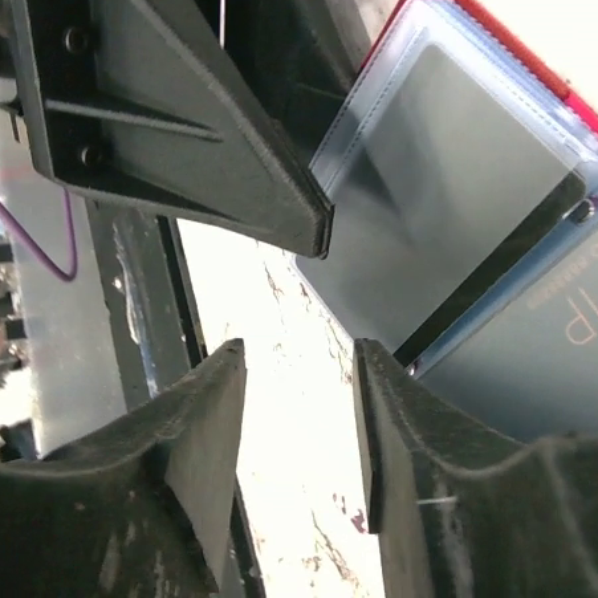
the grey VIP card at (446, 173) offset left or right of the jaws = right: 3.8 cm
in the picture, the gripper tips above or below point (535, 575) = above
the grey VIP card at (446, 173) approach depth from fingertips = 2.8 cm
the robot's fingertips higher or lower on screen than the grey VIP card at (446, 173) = lower
